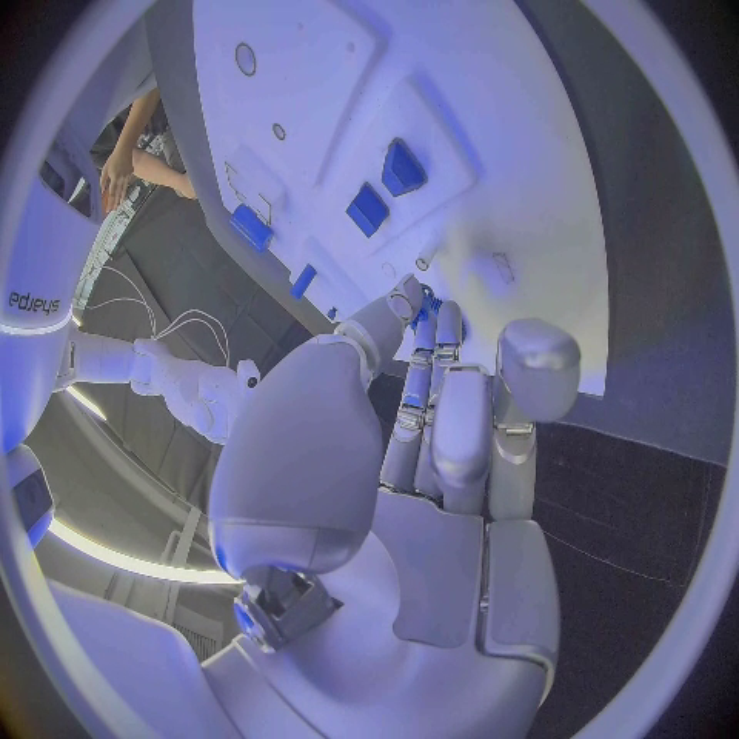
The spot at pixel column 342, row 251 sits 20 cm from the camera.
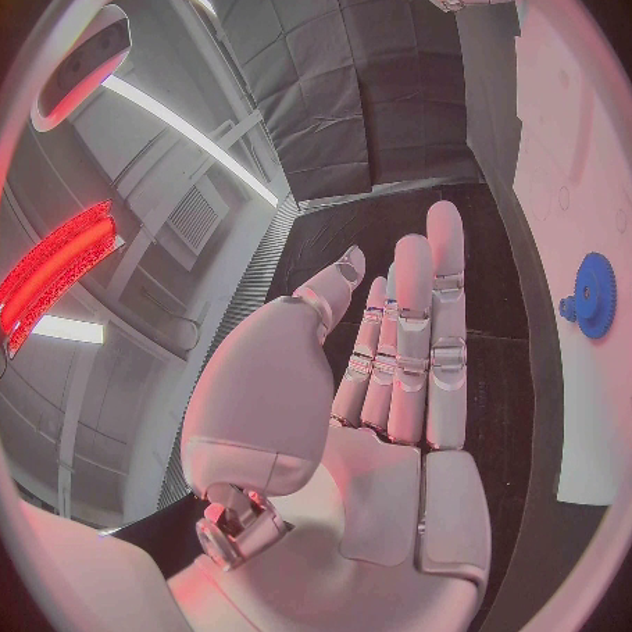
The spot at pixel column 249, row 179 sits 153 cm from the camera.
